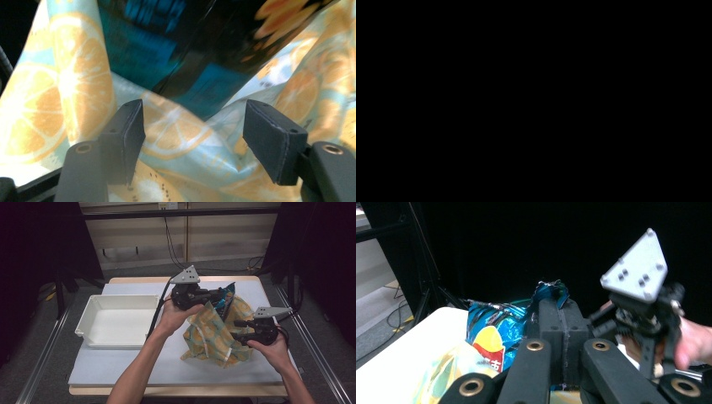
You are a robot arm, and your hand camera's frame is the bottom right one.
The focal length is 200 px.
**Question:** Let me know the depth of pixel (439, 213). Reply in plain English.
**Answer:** 130cm from the camera.

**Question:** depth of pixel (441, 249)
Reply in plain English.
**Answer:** Looks like 140cm.

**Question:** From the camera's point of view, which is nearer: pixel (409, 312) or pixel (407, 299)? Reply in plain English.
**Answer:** I'd say pixel (407, 299).

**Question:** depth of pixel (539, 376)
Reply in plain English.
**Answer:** Roughly 6cm.

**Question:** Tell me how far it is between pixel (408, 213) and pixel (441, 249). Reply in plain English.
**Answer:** Roughly 29cm in a straight line.

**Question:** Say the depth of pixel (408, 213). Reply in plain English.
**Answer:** The depth is 115cm.

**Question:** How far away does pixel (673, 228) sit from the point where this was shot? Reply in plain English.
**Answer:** 101cm or so.

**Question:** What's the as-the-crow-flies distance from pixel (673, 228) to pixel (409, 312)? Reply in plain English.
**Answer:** I get 193cm.

